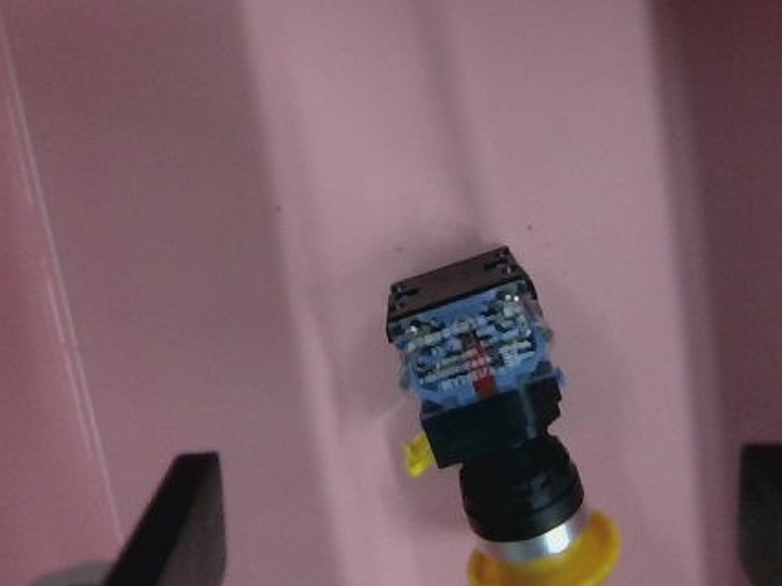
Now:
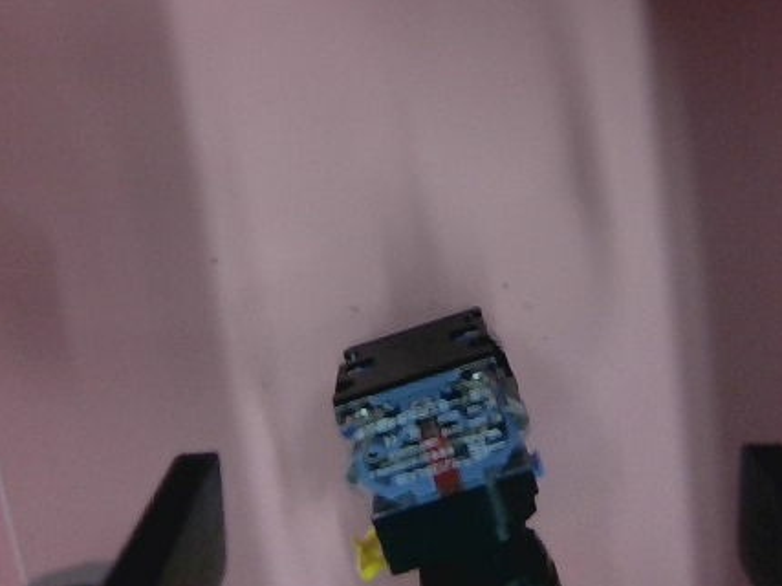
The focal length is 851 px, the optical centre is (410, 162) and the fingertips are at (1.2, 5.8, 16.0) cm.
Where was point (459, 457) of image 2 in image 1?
[495, 365]
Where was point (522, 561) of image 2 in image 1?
[549, 457]
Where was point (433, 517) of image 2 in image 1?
[472, 417]
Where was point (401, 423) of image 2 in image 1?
[446, 337]
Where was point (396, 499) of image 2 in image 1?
[441, 402]
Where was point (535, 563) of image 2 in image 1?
[559, 460]
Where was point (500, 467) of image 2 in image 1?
[530, 374]
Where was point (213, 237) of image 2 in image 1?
[277, 188]
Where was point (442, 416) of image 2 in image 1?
[480, 330]
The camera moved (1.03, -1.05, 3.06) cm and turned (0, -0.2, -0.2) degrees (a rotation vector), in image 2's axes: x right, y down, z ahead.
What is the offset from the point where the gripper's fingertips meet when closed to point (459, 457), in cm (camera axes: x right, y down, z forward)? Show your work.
In image 1: (495, 365)
Lens distortion: small
Corrected for the turn = (495, 365) rotated by (0, 0.2, 0.2) degrees = (497, 365)
Parallax in y = 365 - 457 = -92 px
Pixels from centre = 365 - 162 = 203 px
Depth = (focal length · move down - pixels from centre · move ahead) / parallax = (851 · (-1.05) - 203 · 3.06) / (-92) = (-893.55 - 621.18) / (-92) = -1514.73 / (-92) = 16.5 cm
Right of the camera = (x - centre x) · depth / focal length = (459 - 410) · 16.5 / 851 = 1.0 cm
Down from the camera = (y - centre y) · depth / focal length = (457 - 162) · 16.5 / 851 = 5.7 cm
Offset = (right, down, depth) - fingertips = (1.0, 5.7, 16.5) - (1.2, 5.8, 16.0) = (-0.2, -0.1, 0.5) cm
Between the fingers? yes
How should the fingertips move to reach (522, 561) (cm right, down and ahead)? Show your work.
In image 1: (549, 457)
Lens distortion: small
Corrected for the turn = (549, 457) rotated by (0, 0.2, 0.2) degrees = (551, 458)
Parallax in y = 458 - 561 = -103 px
Pixels from centre = 458 - 162 = 296 px
Depth = (focal length · move down - pixels from centre · move ahead) / parallax = (851 · (-1.05) - 296 · 3.06) / (-103) = (-893.55 - 905.76) / (-103) = -1799.31 / (-103) = 17.5 cm
Right of the camera = (x - centre x) · depth / focal length = (522 - 410) · 17.5 / 851 = 2.3 cm
Down from the camera = (y - centre y) · depth / focal length = (561 - 162) · 17.5 / 851 = 8.2 cm
Offset = (right, down, depth) - fingertips = (2.3, 8.2, 17.5) - (1.2, 5.8, 16.0) = (1.1, 2.4, 1.5) cm
Between the fingers? no
